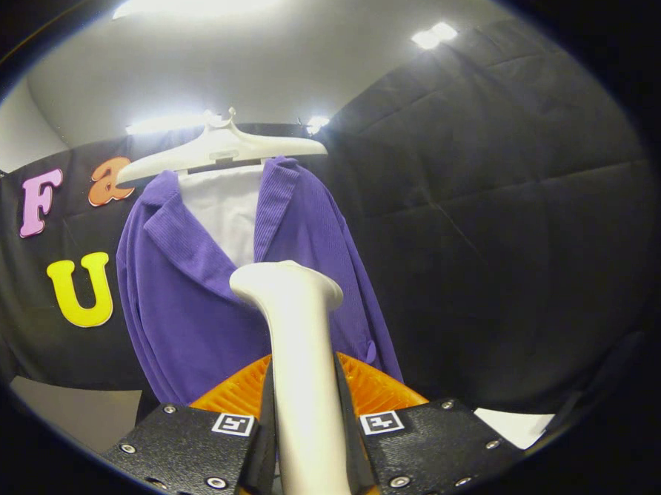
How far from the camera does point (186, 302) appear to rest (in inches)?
10.71

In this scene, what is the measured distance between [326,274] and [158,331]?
0.841 ft

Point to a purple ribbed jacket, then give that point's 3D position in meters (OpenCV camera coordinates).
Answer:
(180, 300), at (-0.196, 0.081, 0.269)

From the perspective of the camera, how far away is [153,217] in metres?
0.255

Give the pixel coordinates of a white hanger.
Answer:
(216, 146)

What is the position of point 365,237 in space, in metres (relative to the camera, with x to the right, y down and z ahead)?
(0.141, -0.048, 0.965)

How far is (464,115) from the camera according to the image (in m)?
0.509

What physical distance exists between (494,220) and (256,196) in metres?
0.556

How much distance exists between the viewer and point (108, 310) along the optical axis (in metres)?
0.581

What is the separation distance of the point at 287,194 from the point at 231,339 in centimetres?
24.7

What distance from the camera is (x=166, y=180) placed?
0.285 metres

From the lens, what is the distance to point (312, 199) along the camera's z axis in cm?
36.7

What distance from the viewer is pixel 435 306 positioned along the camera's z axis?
690 mm

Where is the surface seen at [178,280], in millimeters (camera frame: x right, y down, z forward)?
(-199, 50, 272)

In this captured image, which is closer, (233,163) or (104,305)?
(233,163)

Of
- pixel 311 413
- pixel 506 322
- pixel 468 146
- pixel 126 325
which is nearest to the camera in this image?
pixel 311 413

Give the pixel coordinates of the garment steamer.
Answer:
[299,346]

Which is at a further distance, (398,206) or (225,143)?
(398,206)

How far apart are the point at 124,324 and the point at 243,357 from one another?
0.723m

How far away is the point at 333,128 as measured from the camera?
1079 mm
